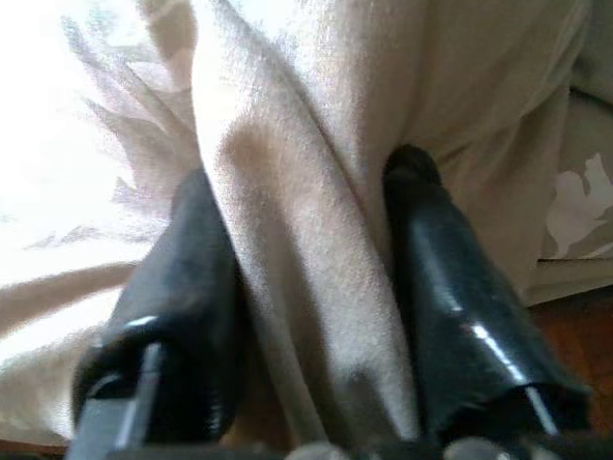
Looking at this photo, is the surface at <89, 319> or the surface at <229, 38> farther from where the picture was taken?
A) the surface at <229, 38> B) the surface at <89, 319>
B

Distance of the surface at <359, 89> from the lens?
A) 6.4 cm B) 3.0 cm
A

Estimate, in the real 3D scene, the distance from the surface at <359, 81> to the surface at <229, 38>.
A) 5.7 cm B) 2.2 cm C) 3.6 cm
B

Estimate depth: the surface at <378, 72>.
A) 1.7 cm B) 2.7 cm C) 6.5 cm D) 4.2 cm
C

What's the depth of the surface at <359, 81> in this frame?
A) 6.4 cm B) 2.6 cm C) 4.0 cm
A

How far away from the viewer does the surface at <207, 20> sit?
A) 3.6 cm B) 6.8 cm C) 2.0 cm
B

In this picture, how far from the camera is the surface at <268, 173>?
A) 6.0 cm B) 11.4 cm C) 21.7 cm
A

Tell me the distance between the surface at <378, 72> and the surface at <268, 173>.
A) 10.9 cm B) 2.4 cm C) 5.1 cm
B

